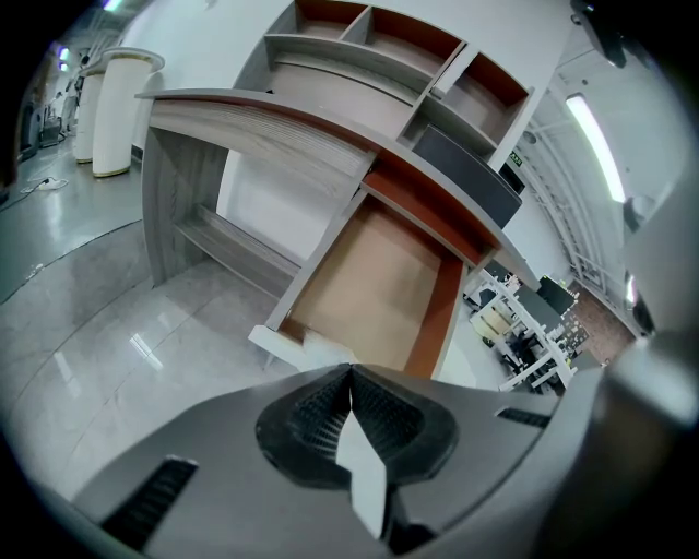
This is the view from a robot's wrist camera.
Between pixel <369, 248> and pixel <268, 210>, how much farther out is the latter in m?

0.419 m.

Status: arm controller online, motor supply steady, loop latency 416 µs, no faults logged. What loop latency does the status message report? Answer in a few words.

416 µs

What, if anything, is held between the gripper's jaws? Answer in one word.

Nothing

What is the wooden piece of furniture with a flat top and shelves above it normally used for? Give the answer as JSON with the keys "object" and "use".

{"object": "desk", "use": "working or studying at, and storing things"}

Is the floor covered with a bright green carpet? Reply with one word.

No

